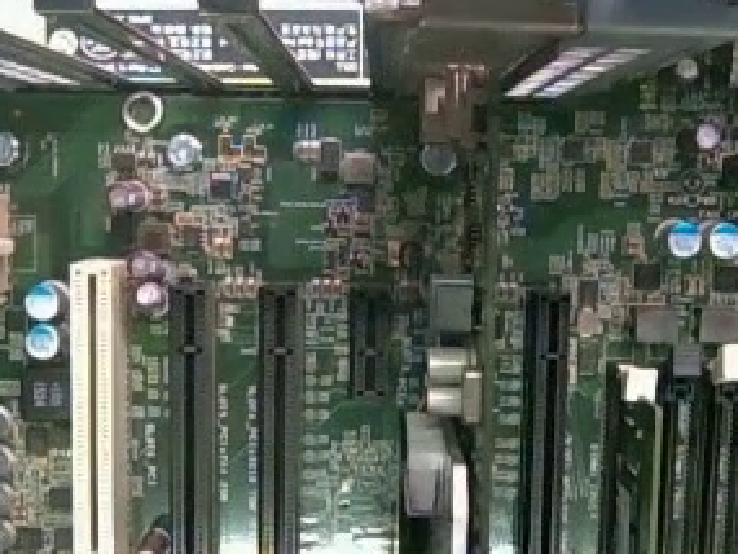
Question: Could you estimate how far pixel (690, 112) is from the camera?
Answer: 23.3cm

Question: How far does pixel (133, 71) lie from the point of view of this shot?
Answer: 21.0cm

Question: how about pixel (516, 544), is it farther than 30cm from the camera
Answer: no

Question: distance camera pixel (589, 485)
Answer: 24.0cm

